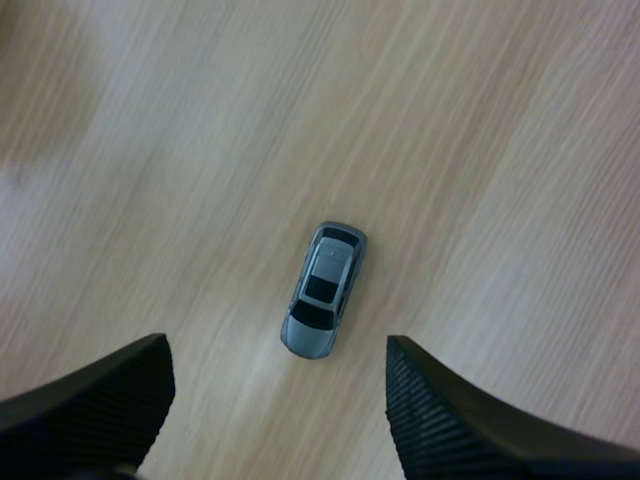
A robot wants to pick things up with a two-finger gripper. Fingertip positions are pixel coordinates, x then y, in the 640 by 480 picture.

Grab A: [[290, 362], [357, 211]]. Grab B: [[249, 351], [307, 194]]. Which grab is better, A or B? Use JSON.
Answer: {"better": "A", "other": "misses"}

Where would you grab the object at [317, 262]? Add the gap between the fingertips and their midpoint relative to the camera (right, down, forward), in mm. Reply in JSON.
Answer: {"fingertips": [[278, 272], [369, 305]], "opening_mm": 49, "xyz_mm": [1, 23, 196]}

